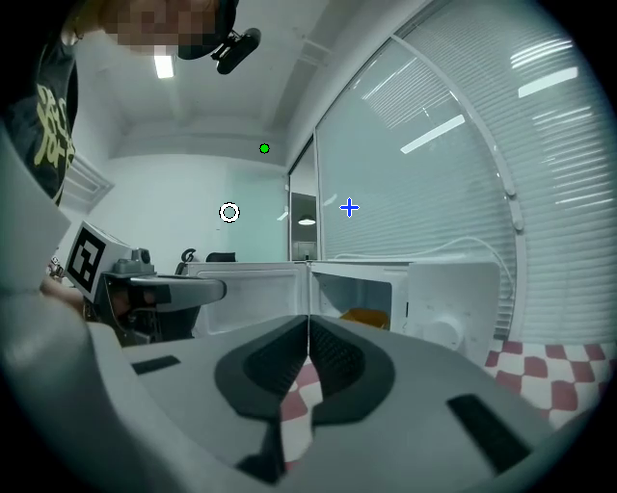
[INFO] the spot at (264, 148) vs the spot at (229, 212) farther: The spot at (264, 148)
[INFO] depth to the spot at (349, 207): 2.8 ft
